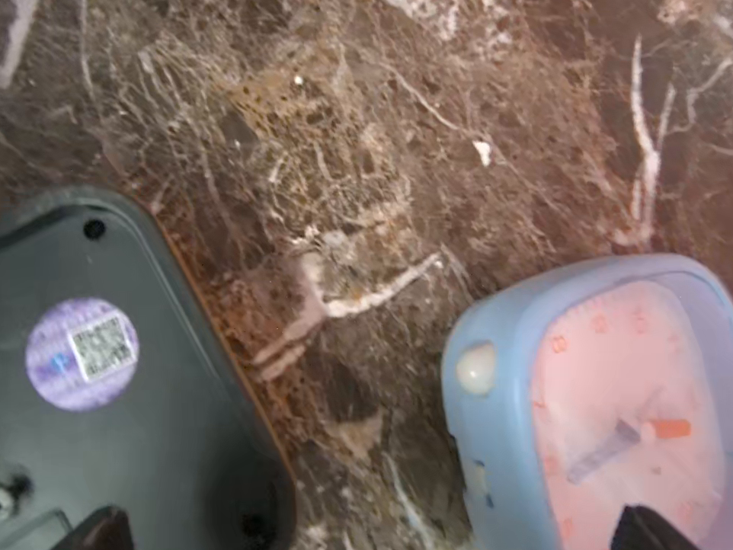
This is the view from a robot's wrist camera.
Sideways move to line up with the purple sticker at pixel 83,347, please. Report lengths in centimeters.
6.6 cm left
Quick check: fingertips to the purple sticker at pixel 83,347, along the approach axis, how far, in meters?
0.032 m
